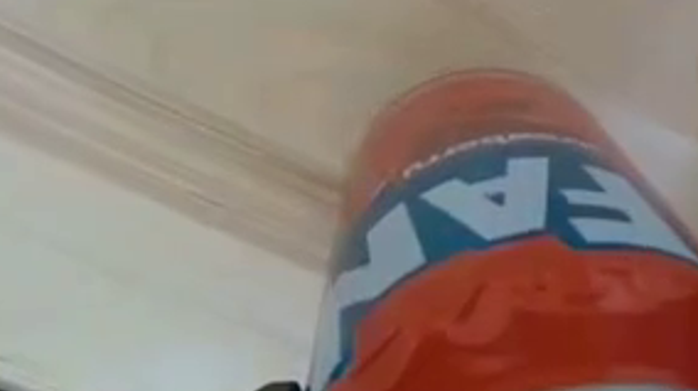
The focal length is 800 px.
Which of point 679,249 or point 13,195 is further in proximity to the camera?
point 13,195

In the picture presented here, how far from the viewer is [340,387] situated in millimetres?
95

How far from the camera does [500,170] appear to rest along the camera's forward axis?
120mm

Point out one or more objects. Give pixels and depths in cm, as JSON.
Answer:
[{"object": "red can", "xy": [551, 343], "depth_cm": 8.3}]

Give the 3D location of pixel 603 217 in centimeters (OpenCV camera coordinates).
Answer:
(3.4, 0.3, 10.4)

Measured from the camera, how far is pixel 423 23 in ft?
0.596

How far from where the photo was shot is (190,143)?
195 millimetres

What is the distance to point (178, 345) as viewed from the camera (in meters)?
0.215

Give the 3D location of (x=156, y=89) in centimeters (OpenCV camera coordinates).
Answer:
(-4.2, -2.3, 19.2)

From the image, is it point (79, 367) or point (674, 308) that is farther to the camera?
point (79, 367)

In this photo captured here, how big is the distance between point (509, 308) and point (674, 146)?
0.385 ft

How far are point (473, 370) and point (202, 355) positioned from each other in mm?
143

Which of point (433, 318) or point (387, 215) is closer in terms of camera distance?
point (433, 318)

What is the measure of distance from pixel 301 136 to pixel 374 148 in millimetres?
26

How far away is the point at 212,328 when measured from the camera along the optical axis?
0.213 meters

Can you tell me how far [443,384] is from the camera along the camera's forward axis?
0.084 m

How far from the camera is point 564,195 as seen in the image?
110 millimetres

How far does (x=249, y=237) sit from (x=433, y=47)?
6.4 cm
